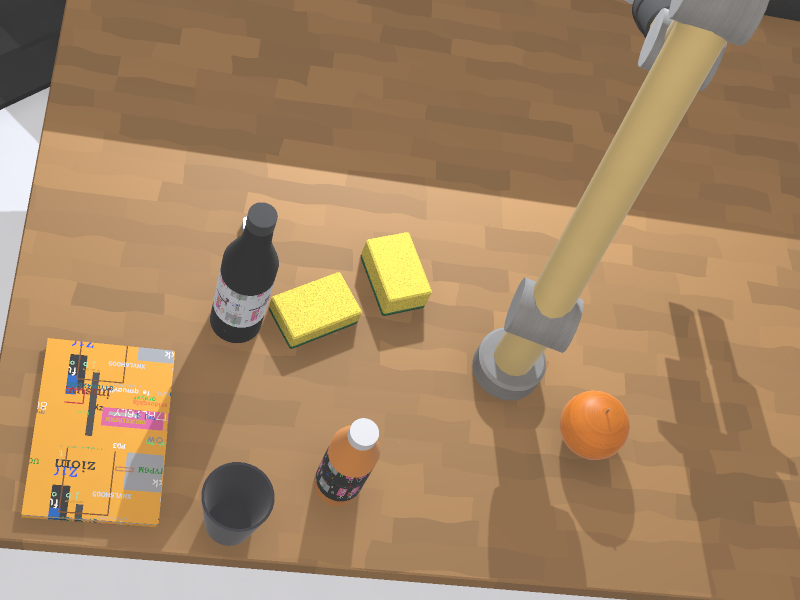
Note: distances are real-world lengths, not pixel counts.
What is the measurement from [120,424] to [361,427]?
0.910ft

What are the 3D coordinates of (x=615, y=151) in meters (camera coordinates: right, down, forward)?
(0.208, -0.143, 1.224)

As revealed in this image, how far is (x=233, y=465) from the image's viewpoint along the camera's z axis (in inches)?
51.11

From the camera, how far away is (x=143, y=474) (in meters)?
1.344

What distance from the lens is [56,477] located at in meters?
1.321

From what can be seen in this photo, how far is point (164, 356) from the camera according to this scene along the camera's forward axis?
1414mm

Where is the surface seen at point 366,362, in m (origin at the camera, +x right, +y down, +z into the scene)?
(-0.039, 0.073, 1.480)

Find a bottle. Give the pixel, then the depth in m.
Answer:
(348, 462), 1.292 m

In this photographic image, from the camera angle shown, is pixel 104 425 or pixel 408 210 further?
pixel 408 210

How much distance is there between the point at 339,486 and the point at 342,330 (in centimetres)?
22.3

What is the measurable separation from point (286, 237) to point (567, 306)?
0.374 m

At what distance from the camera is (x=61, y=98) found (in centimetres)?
155.6

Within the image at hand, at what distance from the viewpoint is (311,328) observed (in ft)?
4.764

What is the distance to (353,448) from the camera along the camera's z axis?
4.204 ft

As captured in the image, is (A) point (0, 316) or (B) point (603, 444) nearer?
(B) point (603, 444)

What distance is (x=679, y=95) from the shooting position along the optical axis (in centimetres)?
115.9

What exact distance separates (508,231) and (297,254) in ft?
0.913

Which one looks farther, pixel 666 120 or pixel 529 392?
pixel 529 392
